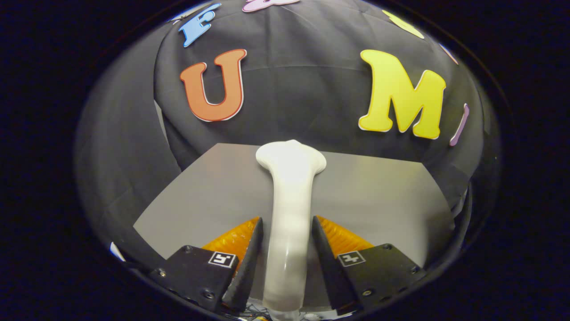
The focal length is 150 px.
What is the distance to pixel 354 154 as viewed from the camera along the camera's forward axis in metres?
0.456

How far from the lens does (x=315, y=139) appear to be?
0.459 m

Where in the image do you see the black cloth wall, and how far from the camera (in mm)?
(303, 98), 385 mm

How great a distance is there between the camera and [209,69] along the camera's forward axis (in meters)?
0.341

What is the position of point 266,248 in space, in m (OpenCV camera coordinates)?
(-0.024, 0.100, 0.131)

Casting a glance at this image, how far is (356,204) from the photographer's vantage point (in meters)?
0.184

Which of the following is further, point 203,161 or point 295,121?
point 295,121

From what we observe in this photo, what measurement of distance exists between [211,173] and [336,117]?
373mm

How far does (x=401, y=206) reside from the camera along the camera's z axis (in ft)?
0.544

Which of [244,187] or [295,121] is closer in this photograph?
[244,187]

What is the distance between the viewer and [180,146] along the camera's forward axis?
0.558 metres

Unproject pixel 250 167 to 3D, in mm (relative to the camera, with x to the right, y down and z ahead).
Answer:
(-70, 2, 262)

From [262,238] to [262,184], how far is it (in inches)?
4.14

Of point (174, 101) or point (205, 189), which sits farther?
point (174, 101)

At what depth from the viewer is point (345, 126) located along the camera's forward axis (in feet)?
1.339

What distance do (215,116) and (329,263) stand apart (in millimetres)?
570

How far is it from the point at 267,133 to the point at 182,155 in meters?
0.468

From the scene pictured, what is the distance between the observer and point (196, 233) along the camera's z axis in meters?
0.140

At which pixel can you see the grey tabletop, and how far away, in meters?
(383, 196), 0.191 meters

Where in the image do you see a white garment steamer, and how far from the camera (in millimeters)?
(290, 187), 171 millimeters
